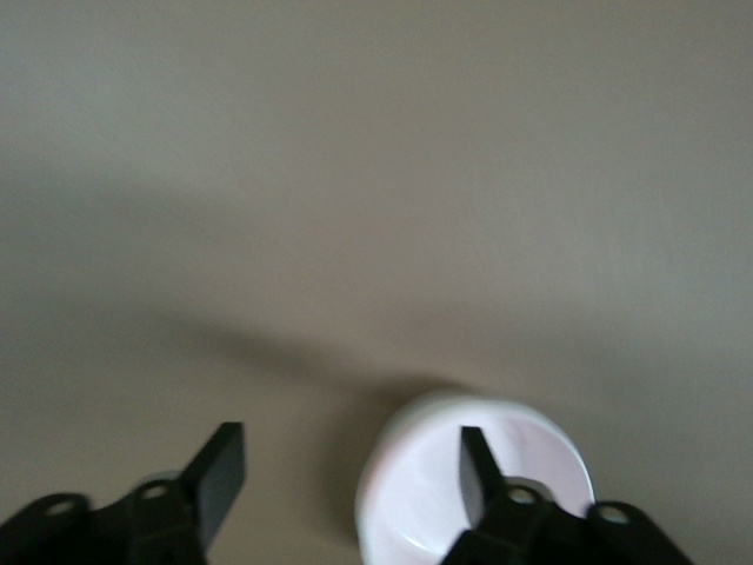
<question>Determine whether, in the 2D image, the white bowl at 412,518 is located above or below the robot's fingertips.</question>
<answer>below</answer>
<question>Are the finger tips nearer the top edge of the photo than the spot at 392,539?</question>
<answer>yes</answer>
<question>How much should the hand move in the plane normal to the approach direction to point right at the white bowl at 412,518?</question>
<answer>right: 2.6cm; down: 6.0cm</answer>
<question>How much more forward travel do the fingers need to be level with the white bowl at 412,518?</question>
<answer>6.0cm</answer>
